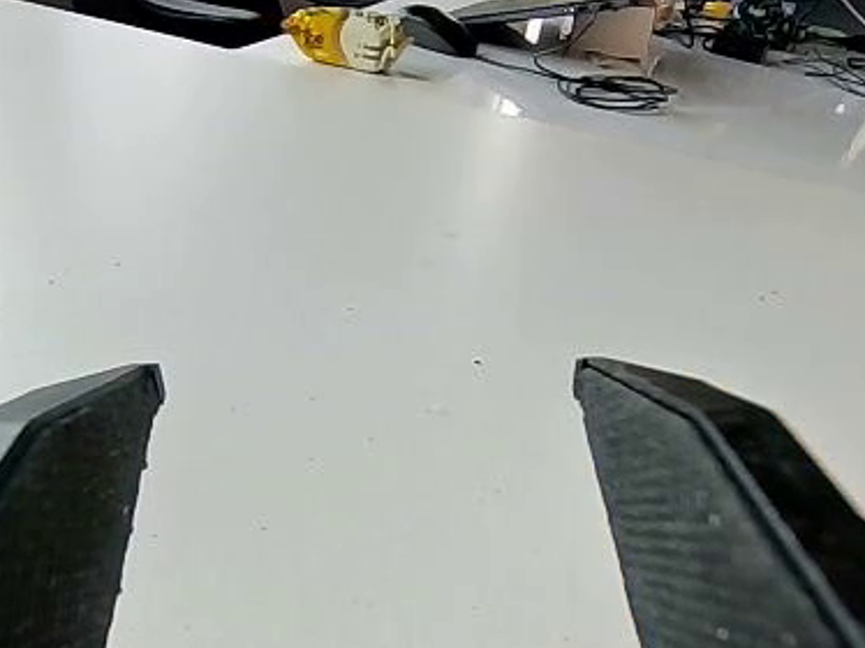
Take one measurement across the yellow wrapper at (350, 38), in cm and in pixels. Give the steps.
Actual size ≈ 10.2 cm
Edge pixels: (284, 29), (405, 47)
Size in the image = √((405 - 284)² + (47 - 29)²) = 122 px
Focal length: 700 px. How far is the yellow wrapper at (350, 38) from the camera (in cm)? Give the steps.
Depth = focal length × actual size / size in the image = 700 × 10.2 / 122 = 58.5 cm
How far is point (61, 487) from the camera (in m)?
0.072
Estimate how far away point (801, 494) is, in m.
0.061
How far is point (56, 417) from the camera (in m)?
0.074
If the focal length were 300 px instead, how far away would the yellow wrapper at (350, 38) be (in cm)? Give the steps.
Depth = focal length × actual size / size in the image = 300 × 10.2 / 122 = 25.1 cm
